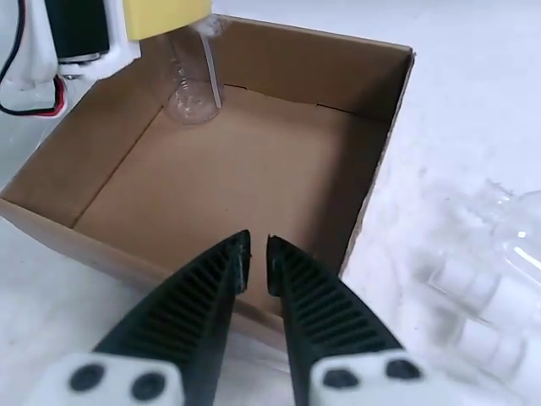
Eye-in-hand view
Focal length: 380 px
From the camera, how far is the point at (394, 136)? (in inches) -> 9.9 inches
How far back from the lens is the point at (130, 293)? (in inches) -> 8.3 inches
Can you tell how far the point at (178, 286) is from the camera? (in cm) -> 10.8 centimetres
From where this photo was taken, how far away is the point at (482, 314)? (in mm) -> 182 millimetres
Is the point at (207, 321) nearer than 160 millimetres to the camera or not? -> Yes
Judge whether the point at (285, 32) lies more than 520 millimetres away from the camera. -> No
